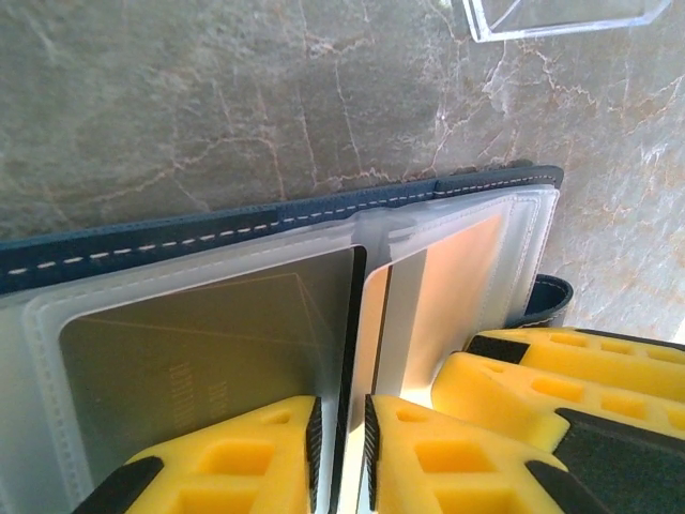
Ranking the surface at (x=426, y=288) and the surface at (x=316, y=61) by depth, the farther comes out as the surface at (x=426, y=288).
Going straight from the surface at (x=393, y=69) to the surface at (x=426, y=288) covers 1.9 inches.
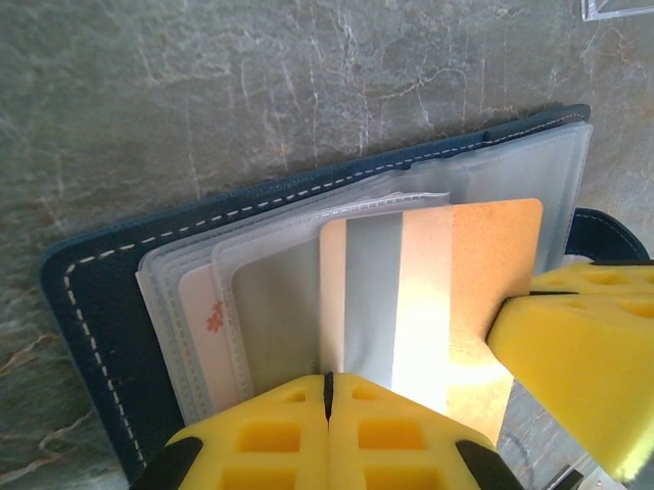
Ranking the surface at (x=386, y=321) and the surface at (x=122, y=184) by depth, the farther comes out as the surface at (x=386, y=321).
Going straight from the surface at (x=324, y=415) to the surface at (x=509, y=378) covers 2.9 inches.
